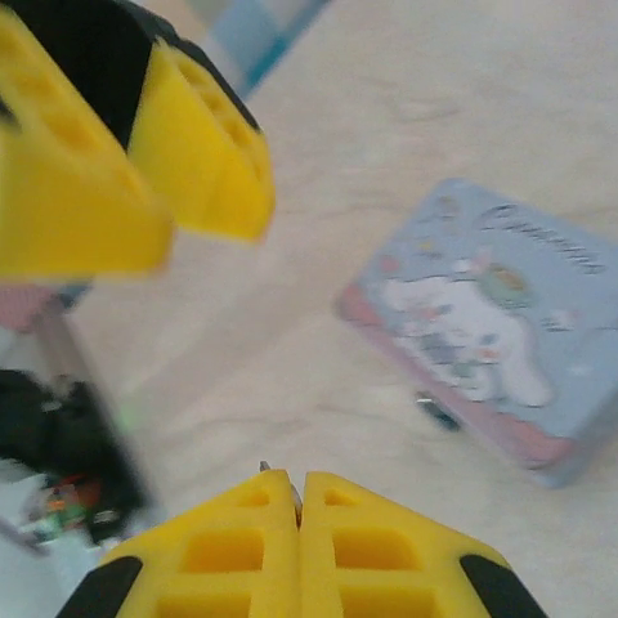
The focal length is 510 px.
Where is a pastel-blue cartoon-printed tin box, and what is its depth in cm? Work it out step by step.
Location: (534, 327)
Edges: (442, 406), (587, 234)
Span in pixels = √((587 - 442)² + (406 - 234)²) = 225 px
Real span ≈ 12.8 cm
Distance from the camera = focal length · real span / span in pixels = 510 · 12.8 / 225 = 29.0 cm
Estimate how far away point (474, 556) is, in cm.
6.3
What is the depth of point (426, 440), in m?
0.361
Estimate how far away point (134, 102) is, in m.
0.158
